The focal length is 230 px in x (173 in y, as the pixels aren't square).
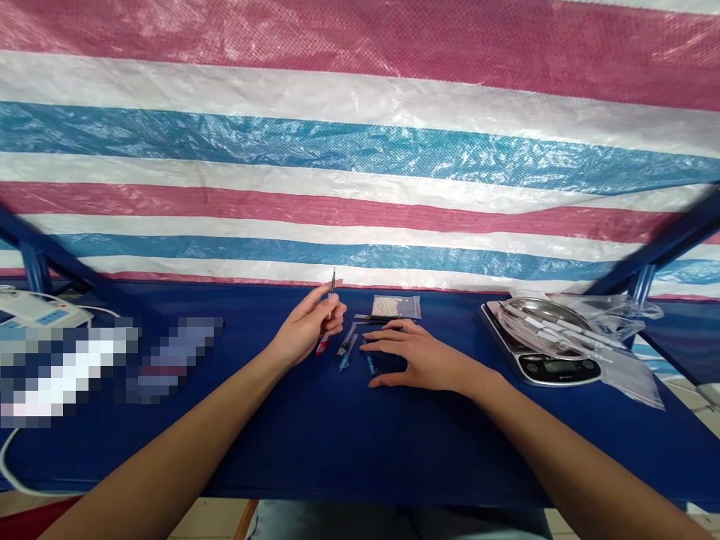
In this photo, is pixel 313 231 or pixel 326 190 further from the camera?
pixel 313 231

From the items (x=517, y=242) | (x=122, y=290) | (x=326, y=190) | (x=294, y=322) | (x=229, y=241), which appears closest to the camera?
(x=294, y=322)

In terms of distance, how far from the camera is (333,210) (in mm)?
418

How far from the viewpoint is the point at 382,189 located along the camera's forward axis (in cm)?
36.6

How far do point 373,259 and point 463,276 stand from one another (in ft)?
0.676

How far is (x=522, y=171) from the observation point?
318 millimetres

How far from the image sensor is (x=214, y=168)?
39.5 cm

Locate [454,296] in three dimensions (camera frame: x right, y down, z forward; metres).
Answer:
(0.227, 0.084, 0.545)

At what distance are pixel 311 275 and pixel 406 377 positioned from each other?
1.095 feet

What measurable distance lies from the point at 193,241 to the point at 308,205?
29.0 cm

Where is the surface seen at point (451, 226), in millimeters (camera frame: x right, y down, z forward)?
(165, -103, 409)

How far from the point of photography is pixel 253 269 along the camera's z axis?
1.839 feet

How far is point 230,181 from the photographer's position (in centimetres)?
40.5

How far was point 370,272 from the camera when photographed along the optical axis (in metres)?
0.532

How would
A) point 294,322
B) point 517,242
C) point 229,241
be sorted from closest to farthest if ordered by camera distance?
point 294,322 → point 517,242 → point 229,241

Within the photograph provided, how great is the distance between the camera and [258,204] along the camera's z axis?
0.443 metres

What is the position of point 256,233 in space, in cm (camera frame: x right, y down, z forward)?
(-20.9, -9.7, 49.5)

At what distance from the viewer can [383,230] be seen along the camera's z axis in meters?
0.456

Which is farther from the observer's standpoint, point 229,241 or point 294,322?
point 229,241

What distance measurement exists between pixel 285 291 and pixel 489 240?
18.48 inches

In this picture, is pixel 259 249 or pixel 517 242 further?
pixel 259 249

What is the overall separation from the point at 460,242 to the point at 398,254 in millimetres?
129

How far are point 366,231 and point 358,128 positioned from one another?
0.211m
